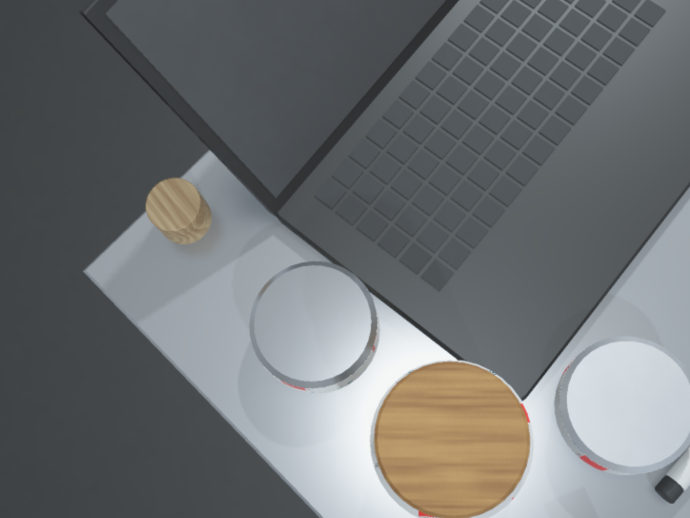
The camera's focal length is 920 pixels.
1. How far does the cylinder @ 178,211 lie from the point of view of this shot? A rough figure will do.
630 millimetres.
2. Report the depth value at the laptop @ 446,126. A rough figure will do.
651 millimetres.
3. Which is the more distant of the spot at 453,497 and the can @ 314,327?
The can @ 314,327.
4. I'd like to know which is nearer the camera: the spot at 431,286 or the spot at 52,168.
The spot at 431,286.
